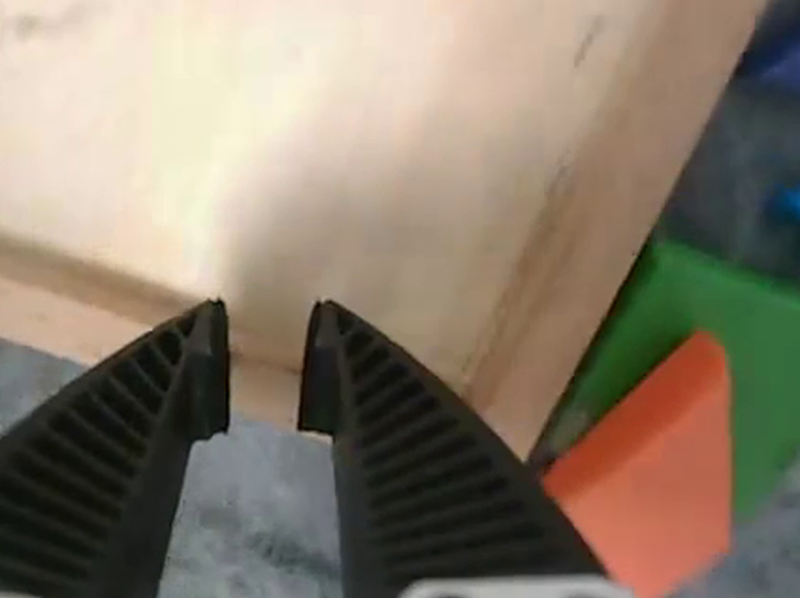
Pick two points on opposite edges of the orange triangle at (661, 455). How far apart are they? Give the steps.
True size ≈ 2.5 cm
Edges: (617, 406), (730, 531)
Size in the image = √((730 − 617)² + (531 − 406)²) = 169 px
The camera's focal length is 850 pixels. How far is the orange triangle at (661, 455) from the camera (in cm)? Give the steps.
Depth = focal length × true size / size in the image = 850 × 2.5 / 169 = 12.6 cm
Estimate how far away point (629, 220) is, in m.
0.12
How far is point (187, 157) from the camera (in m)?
0.12
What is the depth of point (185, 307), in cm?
12.7
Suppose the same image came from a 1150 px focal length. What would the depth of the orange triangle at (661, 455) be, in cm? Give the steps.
Depth = focal length × true size / size in the image = 1150 × 2.5 / 169 = 17.0 cm
